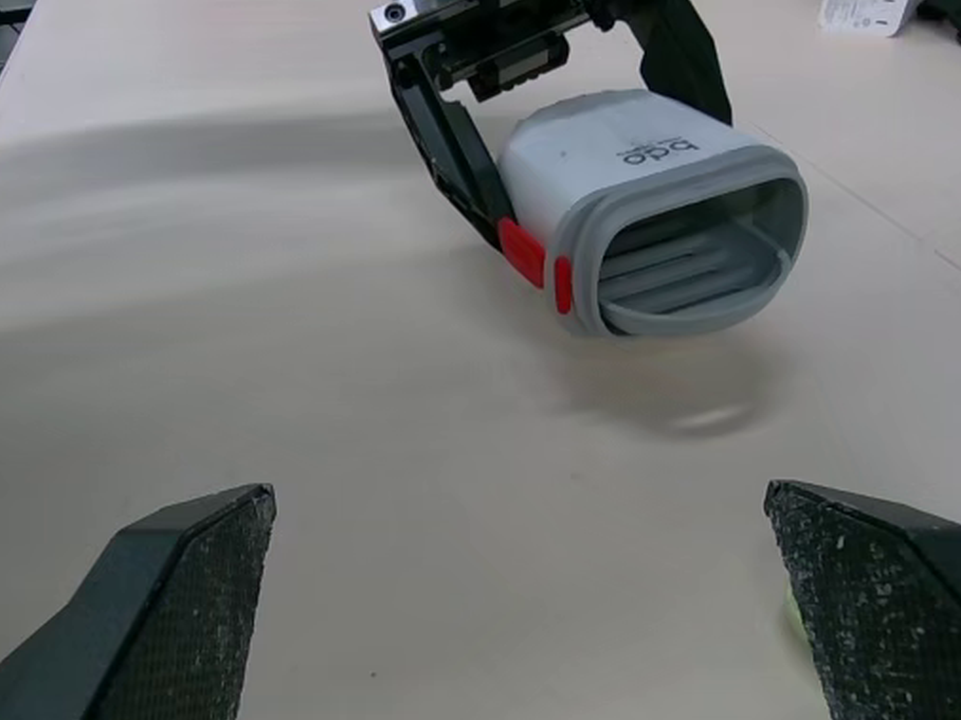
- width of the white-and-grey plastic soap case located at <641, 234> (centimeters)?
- About 8.0 cm.
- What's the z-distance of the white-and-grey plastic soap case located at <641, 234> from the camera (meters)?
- Roughly 0.209 m.
